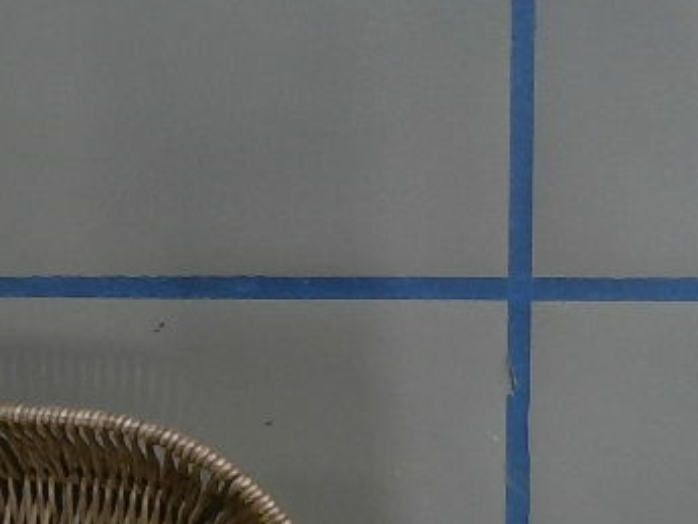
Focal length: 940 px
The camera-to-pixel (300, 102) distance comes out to 413 mm.
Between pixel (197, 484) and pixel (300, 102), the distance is 169 mm.
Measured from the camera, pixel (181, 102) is 421 mm away.
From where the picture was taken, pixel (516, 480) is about 397 mm away.
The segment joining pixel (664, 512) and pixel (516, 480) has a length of 63 mm.
